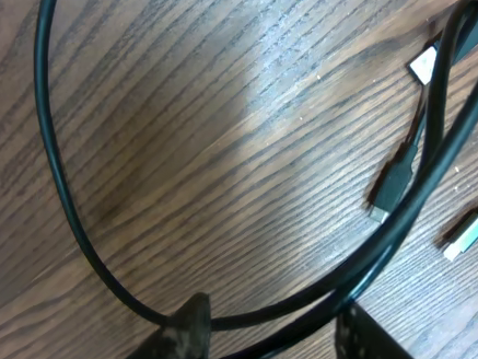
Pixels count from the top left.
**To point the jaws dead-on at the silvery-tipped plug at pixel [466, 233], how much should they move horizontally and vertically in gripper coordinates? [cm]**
right: 10.2cm, down: 3.4cm

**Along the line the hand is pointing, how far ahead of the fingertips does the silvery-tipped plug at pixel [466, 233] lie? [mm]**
91mm

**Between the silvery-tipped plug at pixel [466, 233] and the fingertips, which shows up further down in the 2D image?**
the fingertips

